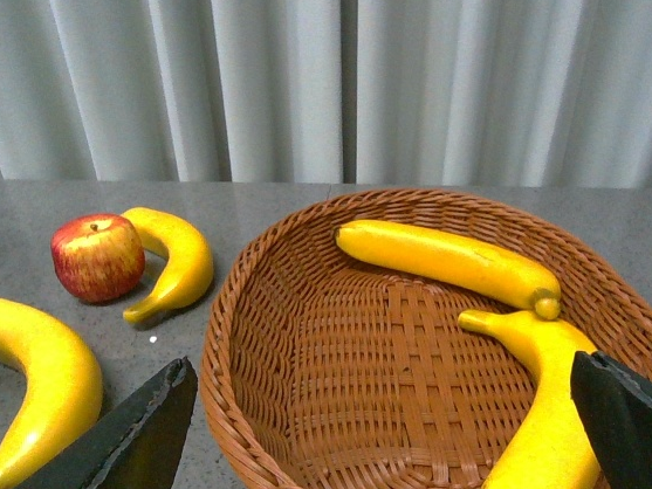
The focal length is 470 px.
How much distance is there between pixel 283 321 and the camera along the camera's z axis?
336mm

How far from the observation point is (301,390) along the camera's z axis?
0.288 meters

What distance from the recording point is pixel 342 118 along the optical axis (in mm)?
623

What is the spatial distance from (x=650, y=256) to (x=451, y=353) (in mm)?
279

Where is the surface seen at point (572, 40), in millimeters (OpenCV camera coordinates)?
(284, -235, 536)

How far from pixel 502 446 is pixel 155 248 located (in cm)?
34.6

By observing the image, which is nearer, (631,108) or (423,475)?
(423,475)

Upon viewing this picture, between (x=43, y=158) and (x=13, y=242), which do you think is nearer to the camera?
(x=13, y=242)

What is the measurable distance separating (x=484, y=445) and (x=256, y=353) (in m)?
0.142

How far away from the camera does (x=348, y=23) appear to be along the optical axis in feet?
1.863

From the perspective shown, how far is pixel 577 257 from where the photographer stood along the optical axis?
0.327 metres

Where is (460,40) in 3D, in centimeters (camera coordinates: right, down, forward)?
(15.9, -24.1, 55.4)

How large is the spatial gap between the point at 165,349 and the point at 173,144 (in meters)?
0.381

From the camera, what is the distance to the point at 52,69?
24.63 inches

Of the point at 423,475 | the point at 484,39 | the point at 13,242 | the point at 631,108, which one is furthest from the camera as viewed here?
the point at 631,108

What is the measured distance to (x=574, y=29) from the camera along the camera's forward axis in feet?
1.742

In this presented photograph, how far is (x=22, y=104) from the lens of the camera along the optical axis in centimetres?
62.7

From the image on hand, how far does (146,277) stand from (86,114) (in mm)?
317

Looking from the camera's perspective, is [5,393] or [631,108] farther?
[631,108]

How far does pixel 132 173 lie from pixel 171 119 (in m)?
0.107

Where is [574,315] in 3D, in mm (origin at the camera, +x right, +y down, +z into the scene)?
(171, 49, 316)

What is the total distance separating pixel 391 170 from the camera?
0.660 m

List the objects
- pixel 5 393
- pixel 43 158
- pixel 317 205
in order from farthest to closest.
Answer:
pixel 43 158 → pixel 317 205 → pixel 5 393
